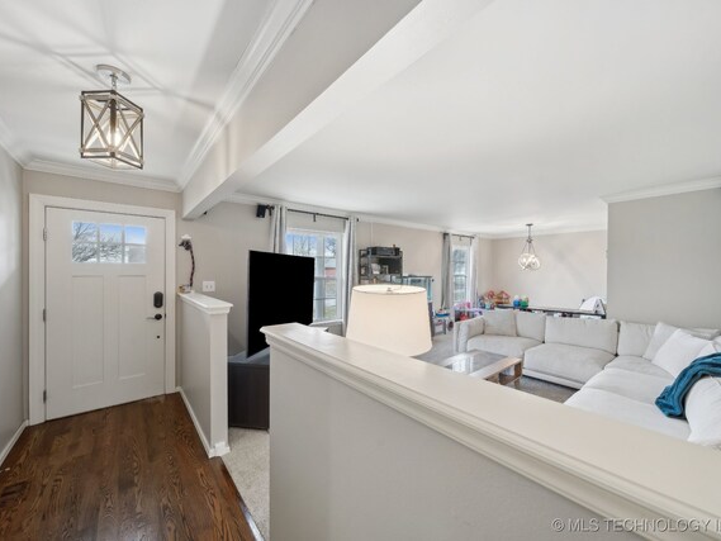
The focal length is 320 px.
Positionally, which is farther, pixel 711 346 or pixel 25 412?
pixel 25 412

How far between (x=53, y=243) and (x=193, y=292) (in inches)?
47.3

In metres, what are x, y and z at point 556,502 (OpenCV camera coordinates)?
(0.32, 0.38, 0.51)

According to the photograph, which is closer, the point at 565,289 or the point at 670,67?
the point at 670,67

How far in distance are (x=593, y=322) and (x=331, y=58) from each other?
172 inches

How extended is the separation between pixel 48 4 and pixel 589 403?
12.2ft

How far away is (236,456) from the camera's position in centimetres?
246

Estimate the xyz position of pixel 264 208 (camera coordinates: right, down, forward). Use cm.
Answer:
(-122, -80, 423)

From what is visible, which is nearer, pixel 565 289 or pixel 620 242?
pixel 620 242

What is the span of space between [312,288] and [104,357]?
6.92 ft

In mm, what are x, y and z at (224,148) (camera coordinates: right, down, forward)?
(-870, -788, 2142)

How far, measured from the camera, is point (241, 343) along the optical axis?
398cm

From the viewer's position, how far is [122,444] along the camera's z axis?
265cm

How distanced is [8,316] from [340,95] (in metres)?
3.16

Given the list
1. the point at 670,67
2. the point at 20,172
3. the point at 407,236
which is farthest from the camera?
the point at 407,236

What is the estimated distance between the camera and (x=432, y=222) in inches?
243

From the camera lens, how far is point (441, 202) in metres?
4.39

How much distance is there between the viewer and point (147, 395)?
11.5ft

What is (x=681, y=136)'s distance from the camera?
2.18 meters

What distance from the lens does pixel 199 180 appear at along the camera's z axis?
2.87 meters

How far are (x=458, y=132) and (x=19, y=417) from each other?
13.8 ft

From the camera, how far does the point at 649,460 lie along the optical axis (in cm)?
43

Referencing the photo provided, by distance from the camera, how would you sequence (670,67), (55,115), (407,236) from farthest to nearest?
(407,236), (55,115), (670,67)
